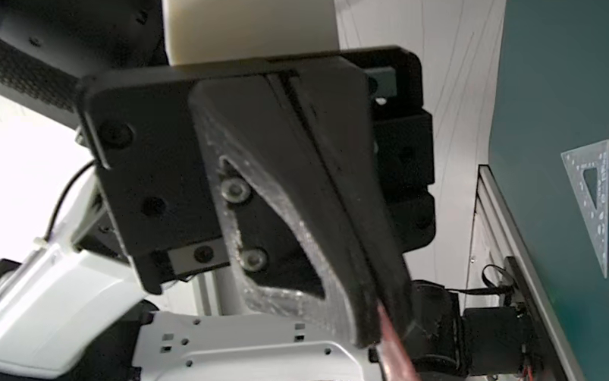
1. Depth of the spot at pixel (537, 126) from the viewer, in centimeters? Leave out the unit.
44.4
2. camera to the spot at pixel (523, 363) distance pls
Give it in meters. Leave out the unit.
0.423
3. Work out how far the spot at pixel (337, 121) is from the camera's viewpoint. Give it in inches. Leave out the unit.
5.4
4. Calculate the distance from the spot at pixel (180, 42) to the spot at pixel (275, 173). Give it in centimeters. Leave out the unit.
5.9
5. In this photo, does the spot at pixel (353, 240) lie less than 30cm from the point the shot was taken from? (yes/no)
Yes
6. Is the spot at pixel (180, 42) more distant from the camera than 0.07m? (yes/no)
Yes
